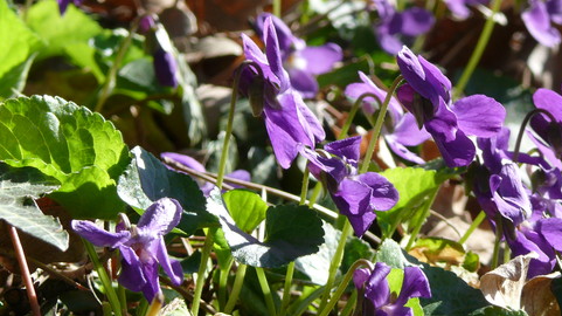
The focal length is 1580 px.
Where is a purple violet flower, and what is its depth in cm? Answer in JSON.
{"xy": [277, 98], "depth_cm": 25.8}
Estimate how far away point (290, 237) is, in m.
0.266
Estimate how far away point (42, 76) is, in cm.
35.6
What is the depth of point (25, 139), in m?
0.266
